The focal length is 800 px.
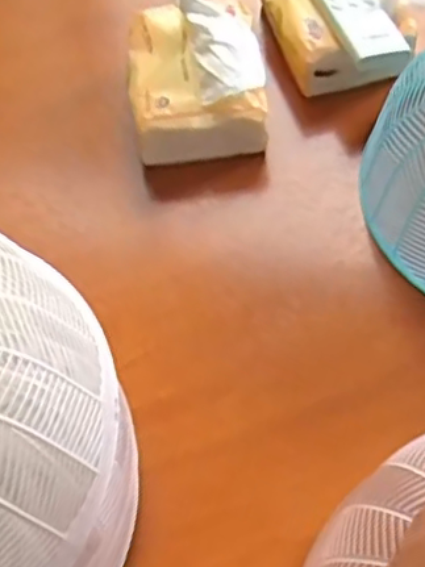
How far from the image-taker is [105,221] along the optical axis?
600mm

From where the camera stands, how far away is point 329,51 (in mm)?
596

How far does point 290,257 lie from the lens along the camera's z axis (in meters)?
0.550

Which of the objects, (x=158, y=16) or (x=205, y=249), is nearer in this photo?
(x=205, y=249)

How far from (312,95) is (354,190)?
10.2 centimetres

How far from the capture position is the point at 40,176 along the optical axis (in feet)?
2.034

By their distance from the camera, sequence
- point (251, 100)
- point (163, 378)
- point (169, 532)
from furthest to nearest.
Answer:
point (251, 100), point (163, 378), point (169, 532)

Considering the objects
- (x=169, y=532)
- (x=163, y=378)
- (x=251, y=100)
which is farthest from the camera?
(x=251, y=100)

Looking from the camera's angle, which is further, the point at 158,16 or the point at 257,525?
the point at 158,16

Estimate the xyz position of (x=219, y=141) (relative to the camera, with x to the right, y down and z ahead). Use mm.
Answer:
(5, -105, 589)

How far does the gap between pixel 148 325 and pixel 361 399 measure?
5.80 inches

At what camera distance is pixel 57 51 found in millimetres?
681

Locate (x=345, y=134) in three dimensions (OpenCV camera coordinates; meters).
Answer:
(0.109, -0.122, 0.653)

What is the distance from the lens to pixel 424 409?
491 mm

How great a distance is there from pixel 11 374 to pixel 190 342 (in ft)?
0.626

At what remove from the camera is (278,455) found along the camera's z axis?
48.5 cm

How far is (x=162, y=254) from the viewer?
571mm

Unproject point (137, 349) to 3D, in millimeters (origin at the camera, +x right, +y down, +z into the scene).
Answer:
(-49, 43, 526)

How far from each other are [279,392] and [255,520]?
0.081 metres

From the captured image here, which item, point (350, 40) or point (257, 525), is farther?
point (350, 40)

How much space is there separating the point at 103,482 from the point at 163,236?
0.786 ft

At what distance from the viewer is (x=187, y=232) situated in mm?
580

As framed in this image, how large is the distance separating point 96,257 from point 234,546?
22.8 centimetres
